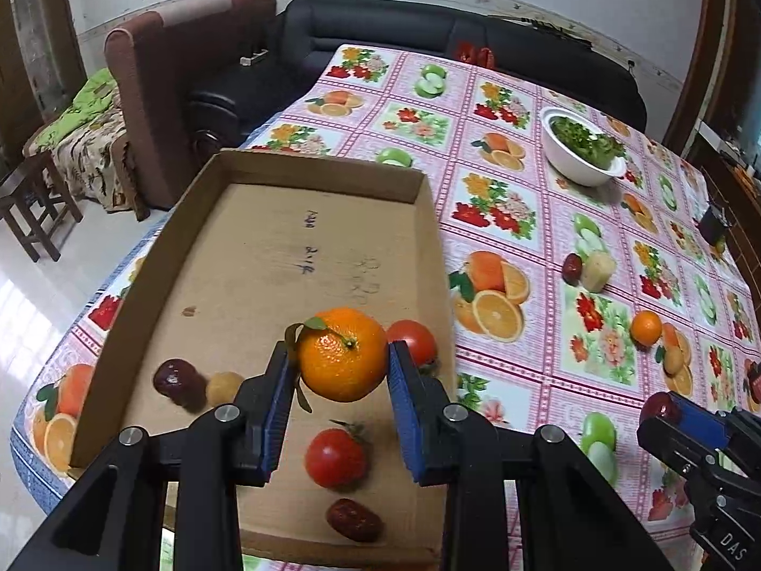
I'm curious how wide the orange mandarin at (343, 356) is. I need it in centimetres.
Close to 3.1 cm.

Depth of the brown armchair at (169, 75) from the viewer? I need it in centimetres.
The brown armchair at (169, 75) sits about 101.7 cm away.

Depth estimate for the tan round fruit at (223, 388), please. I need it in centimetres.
Roughly 16.8 cm from the viewpoint.

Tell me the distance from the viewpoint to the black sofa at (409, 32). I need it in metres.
About 1.173 m.

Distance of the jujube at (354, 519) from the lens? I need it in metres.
I'd say 0.134 m.

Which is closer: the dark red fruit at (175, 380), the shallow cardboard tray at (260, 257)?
The dark red fruit sits closer.

